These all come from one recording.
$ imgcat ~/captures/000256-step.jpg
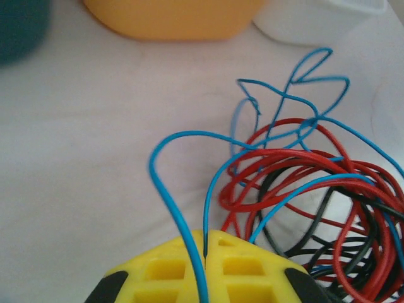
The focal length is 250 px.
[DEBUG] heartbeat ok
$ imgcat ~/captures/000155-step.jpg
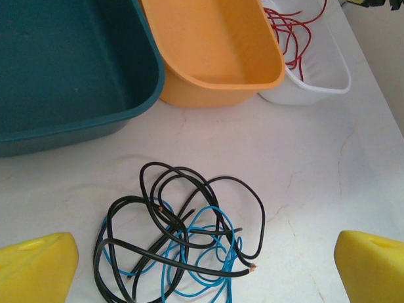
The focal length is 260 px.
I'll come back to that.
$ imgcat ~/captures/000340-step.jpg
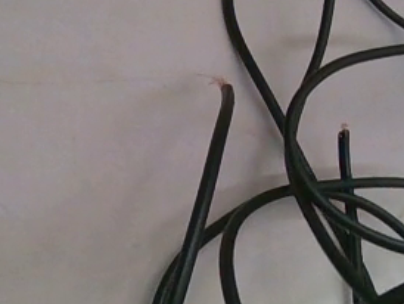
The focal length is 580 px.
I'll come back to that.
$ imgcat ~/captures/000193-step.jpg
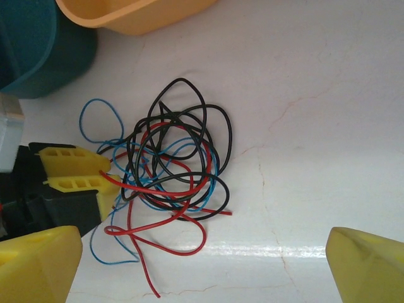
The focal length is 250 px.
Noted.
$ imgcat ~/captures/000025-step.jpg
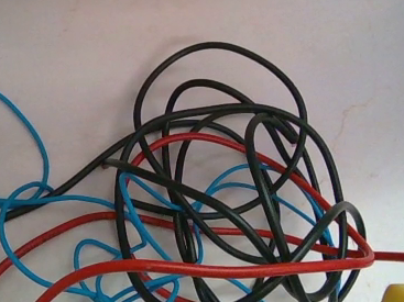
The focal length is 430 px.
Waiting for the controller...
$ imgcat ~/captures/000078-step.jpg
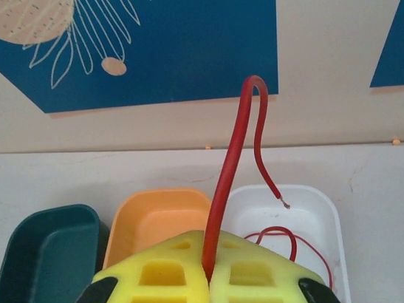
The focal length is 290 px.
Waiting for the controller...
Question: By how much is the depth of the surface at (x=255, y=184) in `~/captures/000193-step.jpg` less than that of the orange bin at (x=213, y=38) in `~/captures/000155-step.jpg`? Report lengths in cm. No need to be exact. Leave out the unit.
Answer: 12

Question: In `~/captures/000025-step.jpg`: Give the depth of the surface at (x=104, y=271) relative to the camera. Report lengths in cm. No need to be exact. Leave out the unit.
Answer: 12

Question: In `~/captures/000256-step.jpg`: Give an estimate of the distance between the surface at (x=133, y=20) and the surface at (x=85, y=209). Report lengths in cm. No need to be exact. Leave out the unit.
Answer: 12

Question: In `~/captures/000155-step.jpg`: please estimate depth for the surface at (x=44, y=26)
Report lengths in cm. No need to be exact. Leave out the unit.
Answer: 24

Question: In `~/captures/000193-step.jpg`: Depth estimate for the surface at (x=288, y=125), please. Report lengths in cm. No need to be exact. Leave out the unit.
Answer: 22

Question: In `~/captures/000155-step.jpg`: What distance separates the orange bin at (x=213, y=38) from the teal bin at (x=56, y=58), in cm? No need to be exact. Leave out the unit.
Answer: 20

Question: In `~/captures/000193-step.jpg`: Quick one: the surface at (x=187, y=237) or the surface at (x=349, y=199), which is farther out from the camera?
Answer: surface at (x=187, y=237)

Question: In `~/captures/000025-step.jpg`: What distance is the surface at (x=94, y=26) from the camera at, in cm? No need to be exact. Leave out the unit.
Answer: 20

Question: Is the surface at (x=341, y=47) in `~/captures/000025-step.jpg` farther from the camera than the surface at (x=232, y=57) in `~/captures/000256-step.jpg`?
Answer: Yes

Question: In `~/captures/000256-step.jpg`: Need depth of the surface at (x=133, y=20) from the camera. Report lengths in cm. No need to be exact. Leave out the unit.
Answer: 16

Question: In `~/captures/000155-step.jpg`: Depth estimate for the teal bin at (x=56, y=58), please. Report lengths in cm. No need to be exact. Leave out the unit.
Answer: 23

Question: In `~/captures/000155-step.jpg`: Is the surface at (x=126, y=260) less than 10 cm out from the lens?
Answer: No

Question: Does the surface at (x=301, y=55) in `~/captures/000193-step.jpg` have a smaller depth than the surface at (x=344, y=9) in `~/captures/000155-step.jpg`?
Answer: Yes

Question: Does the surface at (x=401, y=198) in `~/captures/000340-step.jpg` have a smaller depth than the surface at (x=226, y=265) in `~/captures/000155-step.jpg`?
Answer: Yes

